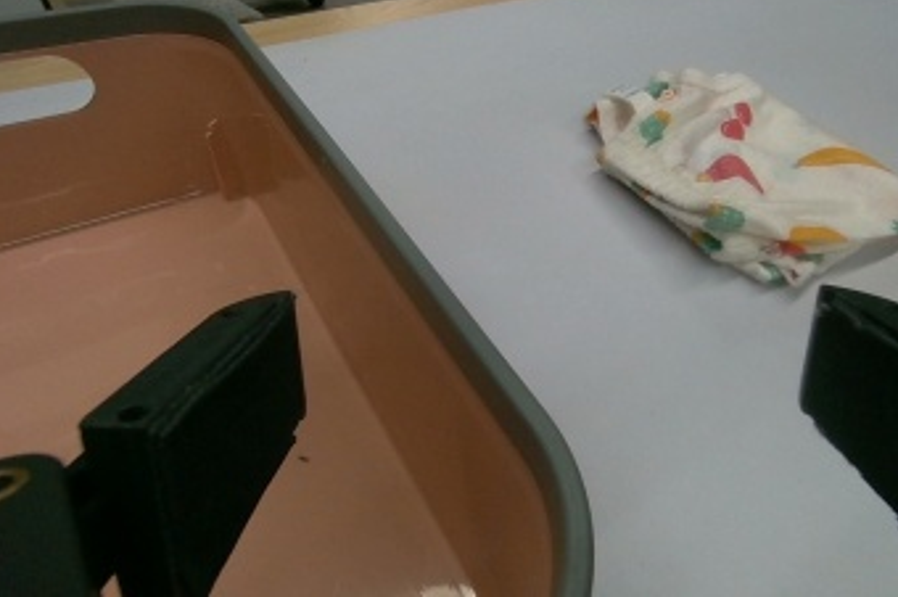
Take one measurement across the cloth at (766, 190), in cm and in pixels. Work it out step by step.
Actual span ~ 15.0 cm
Edges: (613, 93), (858, 249)
Span in pixels = sqrt((858 - 613)**2 + (249 - 93)**2) = 290 px
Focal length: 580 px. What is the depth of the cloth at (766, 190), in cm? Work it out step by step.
Distance from the camera = focal length * actual span / span in pixels = 580 * 15.0 / 290 = 30.0 cm
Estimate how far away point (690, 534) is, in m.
0.179
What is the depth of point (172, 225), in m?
0.259
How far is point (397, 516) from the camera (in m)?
0.178
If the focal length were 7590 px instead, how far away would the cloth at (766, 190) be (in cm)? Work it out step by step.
Distance from the camera = focal length * actual span / span in pixels = 7590 * 15.0 / 290 = 392.6 cm
